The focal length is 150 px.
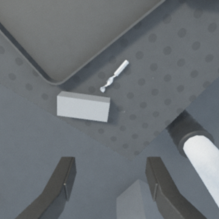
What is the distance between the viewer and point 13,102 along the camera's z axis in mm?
1242

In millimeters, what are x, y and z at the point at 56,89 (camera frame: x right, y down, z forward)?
(-123, -46, 351)

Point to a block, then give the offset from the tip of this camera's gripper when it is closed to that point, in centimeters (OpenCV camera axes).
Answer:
(83, 106), offset (-5.9, -4.8, 21.7)

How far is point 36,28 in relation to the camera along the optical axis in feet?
0.975

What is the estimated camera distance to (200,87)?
1.111 ft

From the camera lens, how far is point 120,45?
1.011ft

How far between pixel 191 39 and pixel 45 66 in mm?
307

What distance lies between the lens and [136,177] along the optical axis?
1553mm

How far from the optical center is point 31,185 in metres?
1.646

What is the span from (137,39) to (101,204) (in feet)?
6.231

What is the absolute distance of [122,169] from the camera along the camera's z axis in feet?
4.956

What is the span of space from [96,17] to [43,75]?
15.7 cm

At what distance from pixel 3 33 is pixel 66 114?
0.631ft

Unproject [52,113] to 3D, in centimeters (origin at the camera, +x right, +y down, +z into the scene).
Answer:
(-14.1, 1.0, 37.7)

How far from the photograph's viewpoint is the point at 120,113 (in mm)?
371
